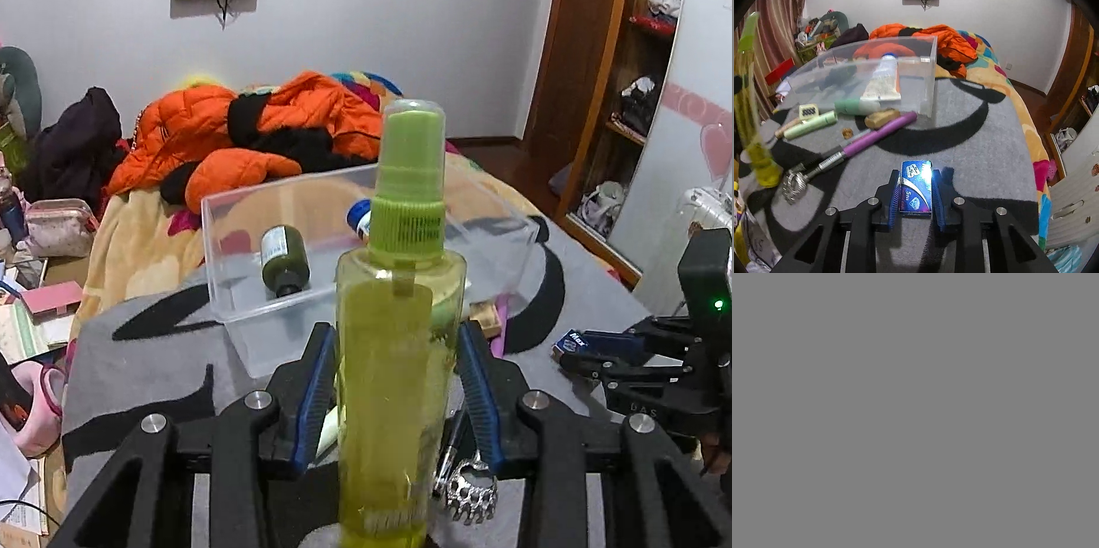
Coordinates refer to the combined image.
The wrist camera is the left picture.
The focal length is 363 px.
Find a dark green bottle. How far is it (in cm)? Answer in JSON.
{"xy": [283, 263], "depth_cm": 28.6}
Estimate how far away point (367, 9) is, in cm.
161.5
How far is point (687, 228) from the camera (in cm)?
70.3
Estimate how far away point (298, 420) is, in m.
0.073
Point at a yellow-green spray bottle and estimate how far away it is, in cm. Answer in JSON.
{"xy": [399, 360], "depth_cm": 10.2}
